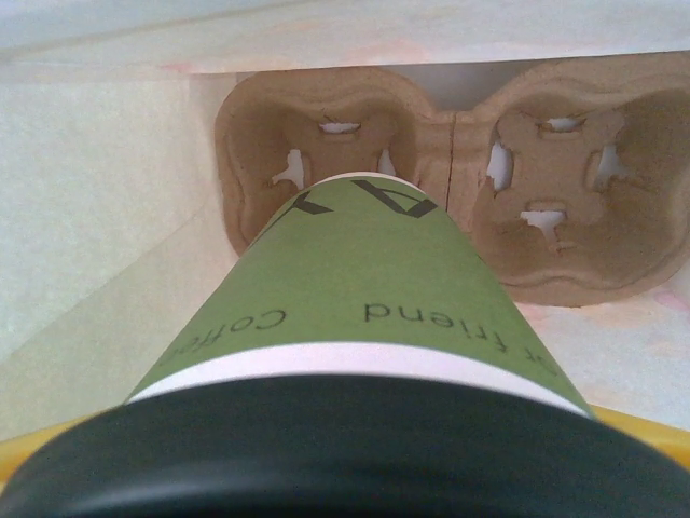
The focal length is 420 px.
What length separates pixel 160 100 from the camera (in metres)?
0.228

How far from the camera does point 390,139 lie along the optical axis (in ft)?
0.732

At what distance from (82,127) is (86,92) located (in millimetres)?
20

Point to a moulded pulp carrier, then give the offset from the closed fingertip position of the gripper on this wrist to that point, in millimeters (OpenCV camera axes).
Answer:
(550, 194), offset (113, -71, 136)

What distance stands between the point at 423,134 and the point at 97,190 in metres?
0.196

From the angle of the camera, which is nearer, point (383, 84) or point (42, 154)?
point (383, 84)

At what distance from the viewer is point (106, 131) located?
239 millimetres

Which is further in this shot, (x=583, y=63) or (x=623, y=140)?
(x=623, y=140)

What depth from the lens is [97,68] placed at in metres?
0.226

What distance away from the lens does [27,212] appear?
0.877 feet

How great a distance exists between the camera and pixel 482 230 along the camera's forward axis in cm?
23.8

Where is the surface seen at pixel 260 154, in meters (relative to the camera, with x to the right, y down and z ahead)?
(-0.042, -0.056, 0.226)

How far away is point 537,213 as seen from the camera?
0.779 feet

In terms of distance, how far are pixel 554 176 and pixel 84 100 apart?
0.857 ft

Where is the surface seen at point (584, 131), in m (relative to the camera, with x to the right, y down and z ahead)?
(0.124, -0.066, 0.213)

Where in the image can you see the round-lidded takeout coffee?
[356, 281]

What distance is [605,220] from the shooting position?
227mm

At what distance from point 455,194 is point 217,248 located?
5.73 inches

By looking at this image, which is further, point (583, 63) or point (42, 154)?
point (42, 154)
